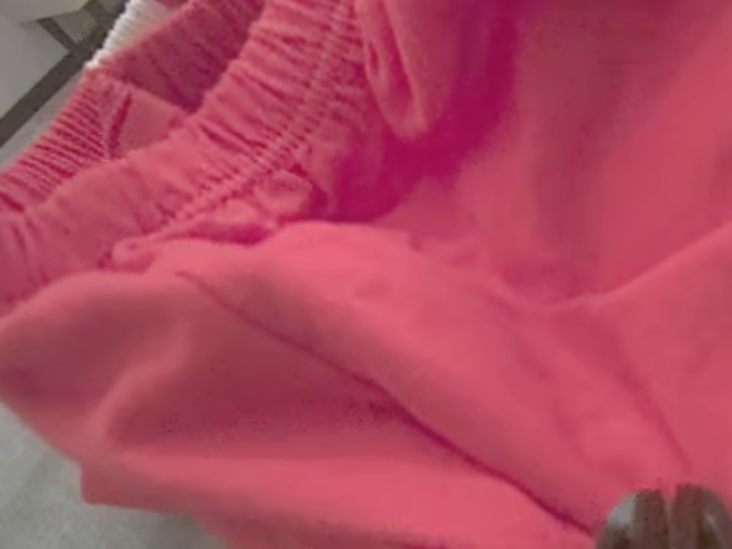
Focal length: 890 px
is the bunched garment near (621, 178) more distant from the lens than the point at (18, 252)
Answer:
No.
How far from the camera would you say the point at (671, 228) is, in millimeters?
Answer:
112 millimeters.
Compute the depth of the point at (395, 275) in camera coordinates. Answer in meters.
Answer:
0.120 meters.
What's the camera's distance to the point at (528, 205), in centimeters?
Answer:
12.9 centimeters.
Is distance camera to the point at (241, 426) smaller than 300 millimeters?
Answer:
Yes.
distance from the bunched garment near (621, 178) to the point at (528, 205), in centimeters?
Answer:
1.4 centimeters.
